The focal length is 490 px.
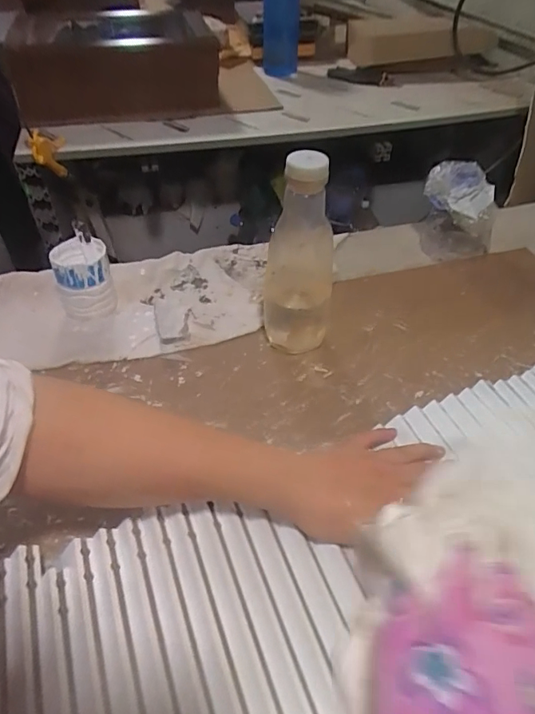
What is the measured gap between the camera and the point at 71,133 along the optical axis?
3.949ft

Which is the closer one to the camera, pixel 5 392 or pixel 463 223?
pixel 5 392

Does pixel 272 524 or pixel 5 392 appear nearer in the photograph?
pixel 5 392

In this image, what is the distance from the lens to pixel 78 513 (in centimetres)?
44.0

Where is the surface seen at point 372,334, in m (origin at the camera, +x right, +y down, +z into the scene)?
(0.134, -0.029, 0.616)

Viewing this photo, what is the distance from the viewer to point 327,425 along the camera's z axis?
0.515 meters

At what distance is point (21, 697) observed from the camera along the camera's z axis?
0.321m

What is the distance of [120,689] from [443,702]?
0.208 metres

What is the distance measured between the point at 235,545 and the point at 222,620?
0.054m

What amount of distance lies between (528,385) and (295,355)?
252 mm

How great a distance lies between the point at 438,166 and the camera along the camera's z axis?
691mm

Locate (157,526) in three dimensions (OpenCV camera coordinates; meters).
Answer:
(-0.088, 0.137, 0.394)

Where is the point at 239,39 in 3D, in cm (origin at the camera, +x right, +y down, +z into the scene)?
(-11.5, -129.6, 195.2)

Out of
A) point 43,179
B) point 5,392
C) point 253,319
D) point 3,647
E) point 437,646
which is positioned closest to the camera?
point 437,646

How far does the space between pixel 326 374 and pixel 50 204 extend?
101.8 cm

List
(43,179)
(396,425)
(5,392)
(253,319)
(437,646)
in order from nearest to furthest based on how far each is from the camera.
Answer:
(437,646) < (5,392) < (396,425) < (253,319) < (43,179)

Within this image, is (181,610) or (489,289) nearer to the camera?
(181,610)

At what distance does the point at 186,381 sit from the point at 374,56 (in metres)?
1.368

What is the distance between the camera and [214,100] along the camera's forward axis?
57.54 inches

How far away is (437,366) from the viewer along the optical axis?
22.43 inches

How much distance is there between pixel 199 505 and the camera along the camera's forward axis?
15.96 inches

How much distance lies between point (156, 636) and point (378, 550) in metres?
0.169

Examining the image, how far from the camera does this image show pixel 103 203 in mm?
1645
